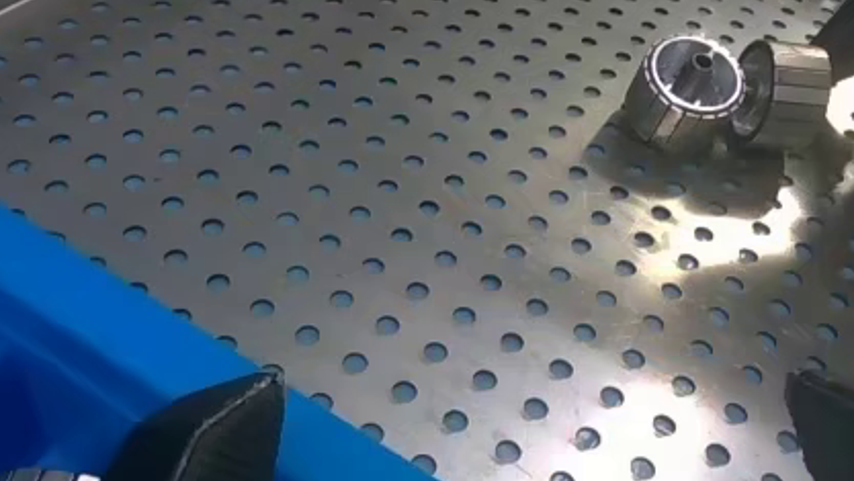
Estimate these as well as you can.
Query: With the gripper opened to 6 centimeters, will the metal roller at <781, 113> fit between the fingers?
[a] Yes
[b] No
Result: [a] Yes
